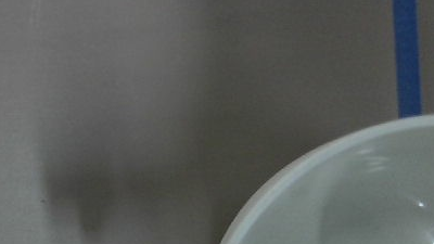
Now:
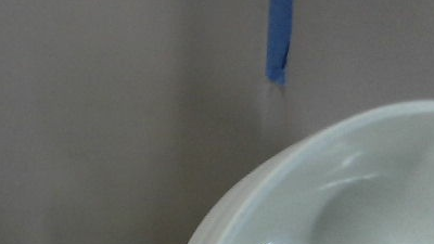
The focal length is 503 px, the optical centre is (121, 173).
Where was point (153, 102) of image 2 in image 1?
out of view
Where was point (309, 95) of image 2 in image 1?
out of view
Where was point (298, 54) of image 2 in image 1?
out of view
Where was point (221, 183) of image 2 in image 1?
out of view
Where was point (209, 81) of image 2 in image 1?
out of view
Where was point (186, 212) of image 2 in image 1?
out of view
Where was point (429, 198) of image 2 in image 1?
out of view
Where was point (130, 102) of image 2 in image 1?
out of view
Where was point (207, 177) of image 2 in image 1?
out of view
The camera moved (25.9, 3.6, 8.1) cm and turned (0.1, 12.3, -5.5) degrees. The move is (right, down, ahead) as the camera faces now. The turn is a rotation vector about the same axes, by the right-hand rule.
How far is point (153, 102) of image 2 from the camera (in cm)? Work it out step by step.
Match in image 1: out of view, so can't triangulate
Depth by eye ≈ 19.0 cm
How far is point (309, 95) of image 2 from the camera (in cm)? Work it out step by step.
Match in image 1: out of view, so can't triangulate
Depth by eye ≈ 20.0 cm
